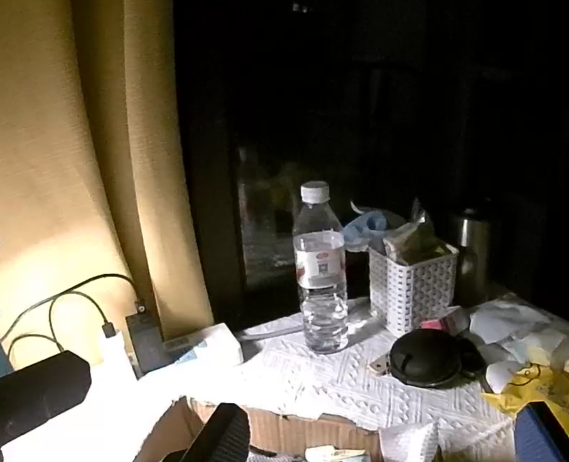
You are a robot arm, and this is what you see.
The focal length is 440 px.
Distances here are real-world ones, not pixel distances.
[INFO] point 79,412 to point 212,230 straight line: 12.0 in
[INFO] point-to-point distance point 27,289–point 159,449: 10.4 in
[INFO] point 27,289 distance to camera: 18.8 in
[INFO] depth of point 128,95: 16.2 in
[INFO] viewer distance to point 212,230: 23.9 in
